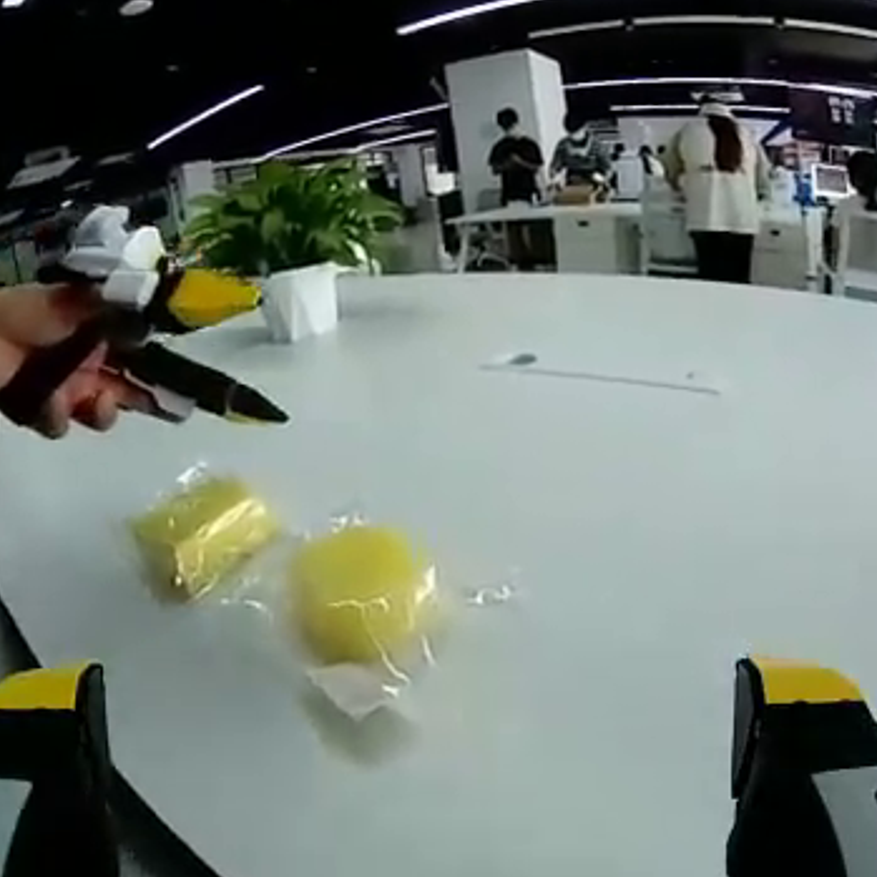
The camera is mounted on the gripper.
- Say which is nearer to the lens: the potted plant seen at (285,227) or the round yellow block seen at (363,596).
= round yellow block
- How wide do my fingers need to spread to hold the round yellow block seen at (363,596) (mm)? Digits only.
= 78
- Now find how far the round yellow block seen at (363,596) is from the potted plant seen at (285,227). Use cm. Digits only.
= 68.0
